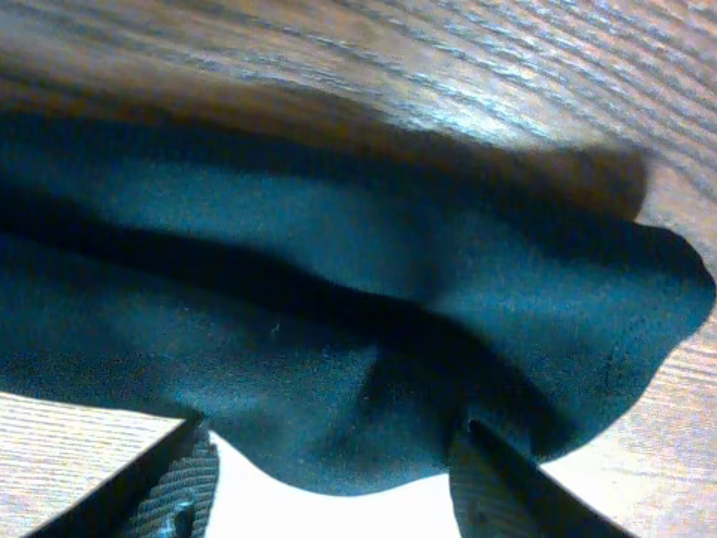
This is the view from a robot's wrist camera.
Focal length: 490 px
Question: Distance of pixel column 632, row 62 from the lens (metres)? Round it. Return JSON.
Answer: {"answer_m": 0.09}

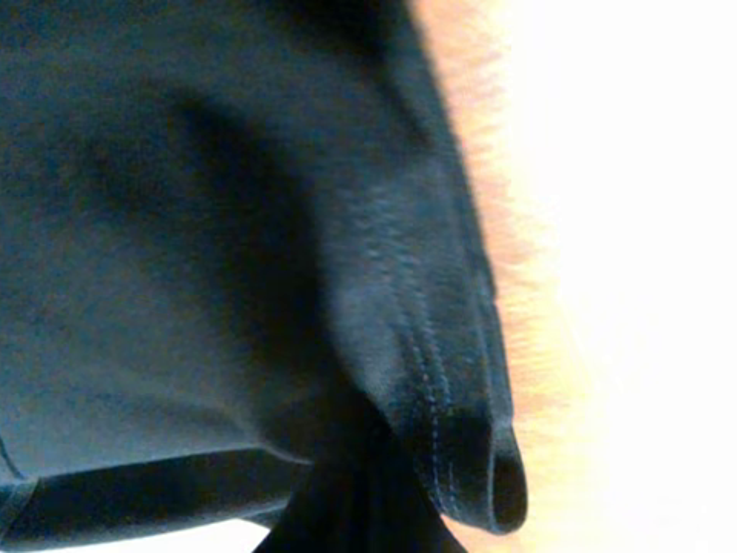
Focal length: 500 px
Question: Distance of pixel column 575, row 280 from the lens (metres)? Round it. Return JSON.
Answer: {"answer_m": 0.07}

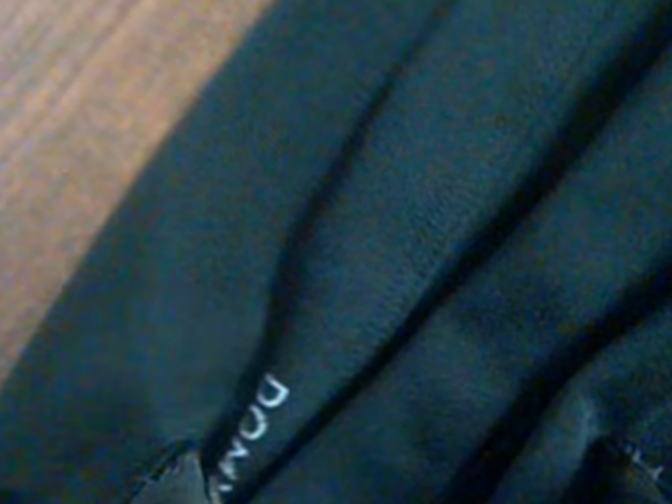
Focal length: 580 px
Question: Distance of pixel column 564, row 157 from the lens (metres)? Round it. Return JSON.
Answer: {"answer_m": 0.11}

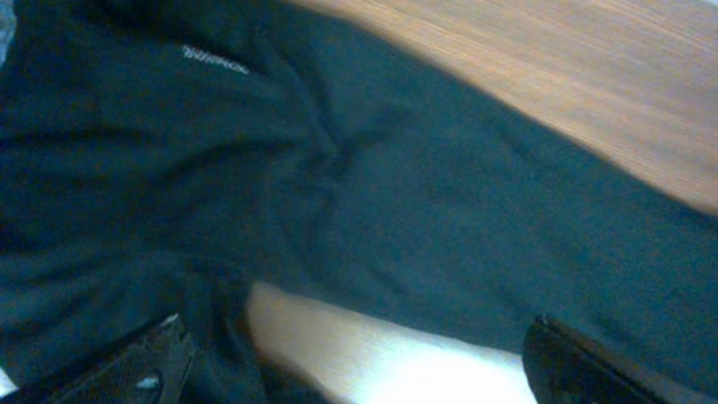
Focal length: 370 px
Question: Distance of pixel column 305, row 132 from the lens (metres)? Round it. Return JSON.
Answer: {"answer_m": 0.26}

